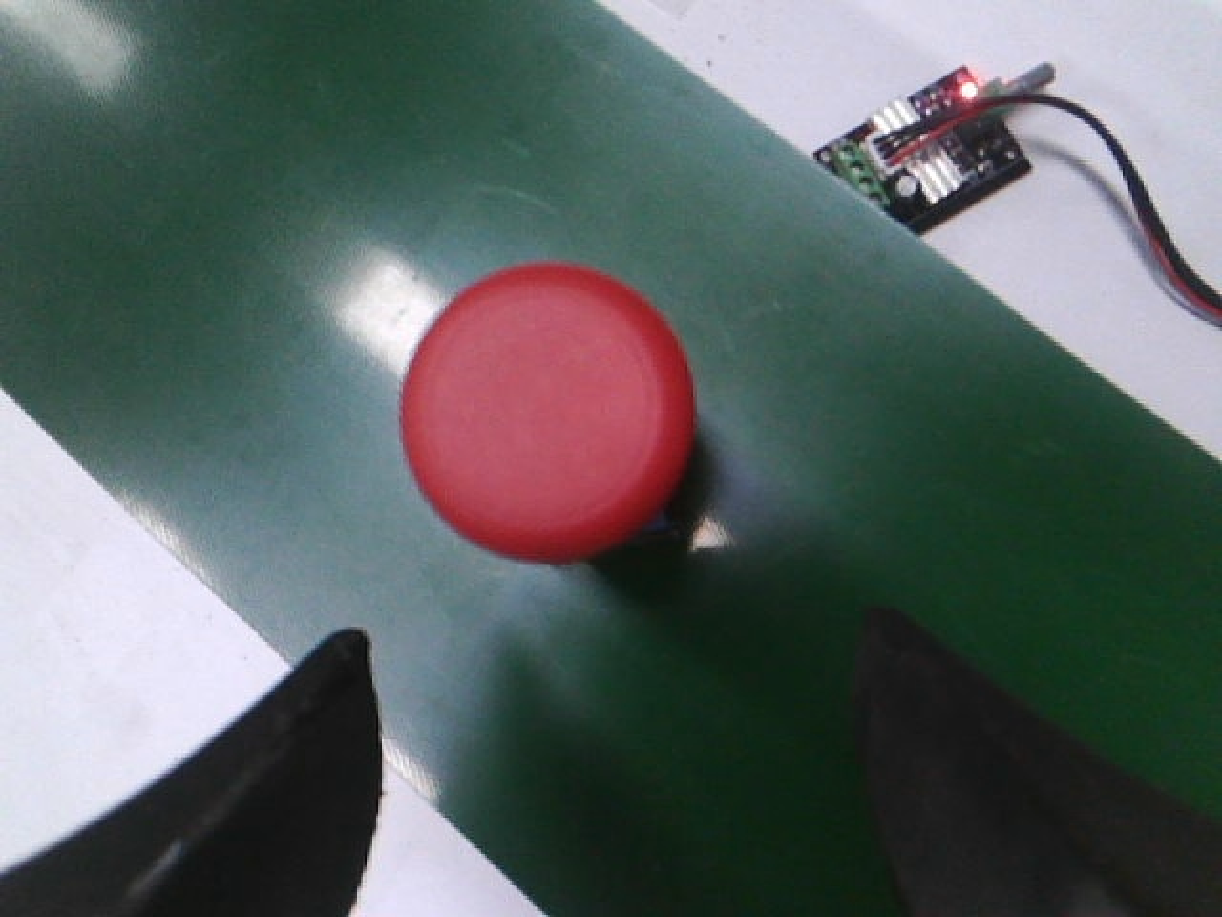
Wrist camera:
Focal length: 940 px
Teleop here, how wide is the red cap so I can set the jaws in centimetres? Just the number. 3.8
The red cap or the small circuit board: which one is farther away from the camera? small circuit board
